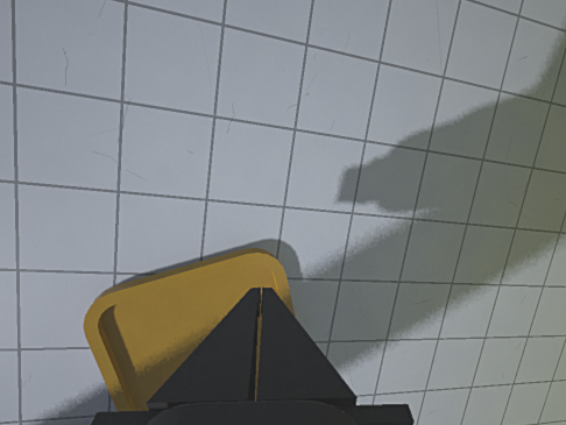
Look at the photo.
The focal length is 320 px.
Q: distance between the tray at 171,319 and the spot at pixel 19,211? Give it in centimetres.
10.5 cm
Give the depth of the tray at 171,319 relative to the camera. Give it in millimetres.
207 mm
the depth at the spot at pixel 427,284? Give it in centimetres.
25.8 cm
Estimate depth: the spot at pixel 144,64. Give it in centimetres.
17.7 cm
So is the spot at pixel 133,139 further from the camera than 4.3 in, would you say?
yes
